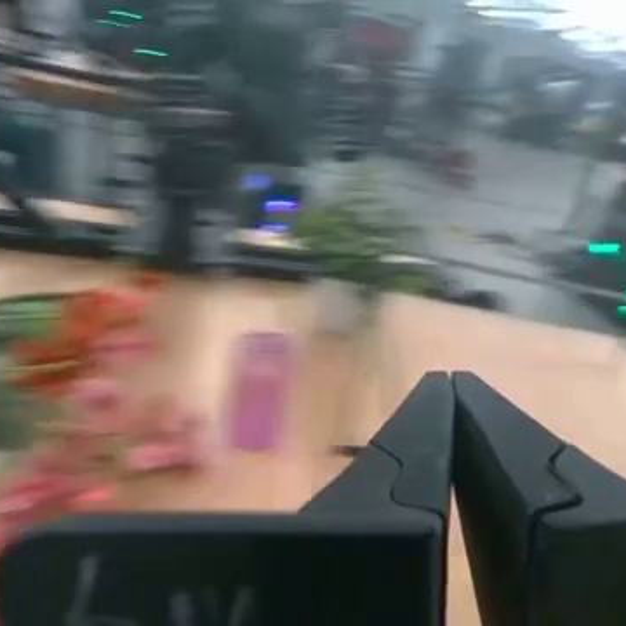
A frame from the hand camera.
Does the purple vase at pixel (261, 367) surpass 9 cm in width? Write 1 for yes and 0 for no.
0
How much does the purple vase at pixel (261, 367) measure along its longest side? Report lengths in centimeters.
9.1 cm
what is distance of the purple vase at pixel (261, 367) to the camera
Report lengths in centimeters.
42.4 cm
